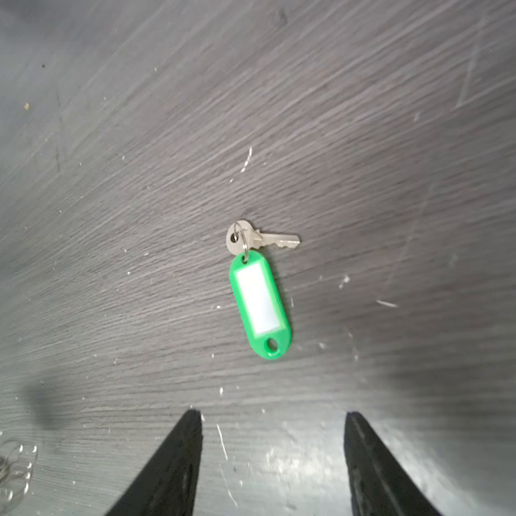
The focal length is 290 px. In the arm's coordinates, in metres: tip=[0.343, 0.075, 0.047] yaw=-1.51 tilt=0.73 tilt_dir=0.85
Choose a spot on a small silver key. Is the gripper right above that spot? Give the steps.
Small silver key: at (258, 239)
Where the gripper would land: (318, 390)
Offset right in the image: about -0.029 m
Offset up in the image: about 0.061 m
Image right, in the arm's axes = (cos(yaw), sin(yaw)) = (cos(-1.51), sin(-1.51)) = (0.061, -0.998)
Image up, in the arm's axes = (-sin(yaw), cos(yaw)) = (0.998, 0.061)
Move = offset right * image right + offset up * image up = -0.029 * (0.061, -0.998) + 0.061 * (0.998, 0.061) = (0.059, 0.033) m
Target = tip + move = (0.343, 0.075) + (0.059, 0.033) = (0.402, 0.108) m
Length of the move = sqrt(0.059^2 + 0.033^2) = 0.068 m
Lined up (within 0.02 m)? 0.068 >= 0.02, so no
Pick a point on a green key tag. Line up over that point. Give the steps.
Green key tag: at (261, 308)
Where the gripper would land: (318, 390)
Offset right in the image: about -0.026 m
Offset up in the image: about 0.031 m
Image right, in the arm's axes = (cos(yaw), sin(yaw)) = (cos(-1.51), sin(-1.51)) = (0.061, -0.998)
Image up, in the arm's axes = (-sin(yaw), cos(yaw)) = (0.998, 0.061)
Move = offset right * image right + offset up * image up = -0.026 * (0.061, -0.998) + 0.031 * (0.998, 0.061) = (0.029, 0.028) m
Target = tip + move = (0.343, 0.075) + (0.029, 0.028) = (0.372, 0.103) m
Length of the move = sqrt(0.029^2 + 0.028^2) = 0.040 m
Already lined up (within 0.02 m)? 0.040 >= 0.02, so no
